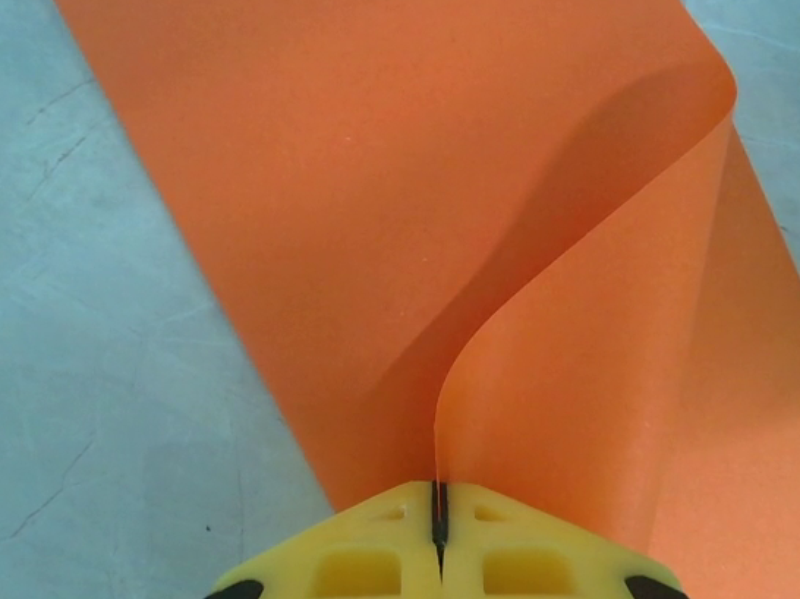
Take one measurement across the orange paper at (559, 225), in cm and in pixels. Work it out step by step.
Physical size ≈ 9.4 cm
Endpoints: (268, 383), (733, 132)
Size in pixels = √((733 - 268)² + (383 - 132)²) = 528 px
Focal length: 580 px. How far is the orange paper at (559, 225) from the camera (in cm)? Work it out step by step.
Distance from the camera = focal length × physical size / size in pixels = 580 × 9.4 / 528 = 10.3 cm
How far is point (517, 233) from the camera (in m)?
0.098
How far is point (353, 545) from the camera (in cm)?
7.0
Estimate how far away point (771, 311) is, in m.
0.108
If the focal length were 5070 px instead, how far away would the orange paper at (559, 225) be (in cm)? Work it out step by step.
Distance from the camera = focal length × physical size / size in pixels = 5070 × 9.4 / 528 = 90.3 cm
